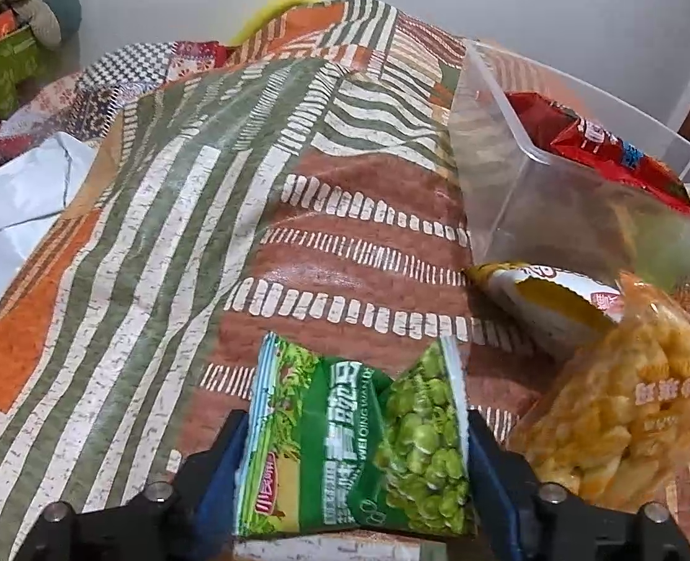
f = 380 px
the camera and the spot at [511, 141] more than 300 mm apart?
no
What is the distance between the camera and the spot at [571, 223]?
The camera is 144 mm from the spot at [571, 223].
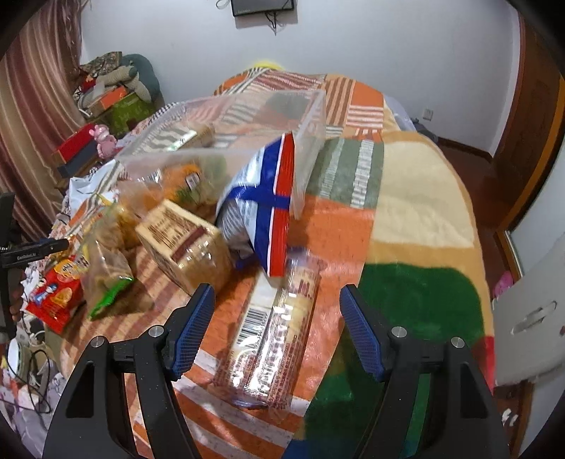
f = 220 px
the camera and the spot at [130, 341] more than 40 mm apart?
yes
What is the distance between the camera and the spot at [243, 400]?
The camera is 94 mm from the spot at [243, 400].
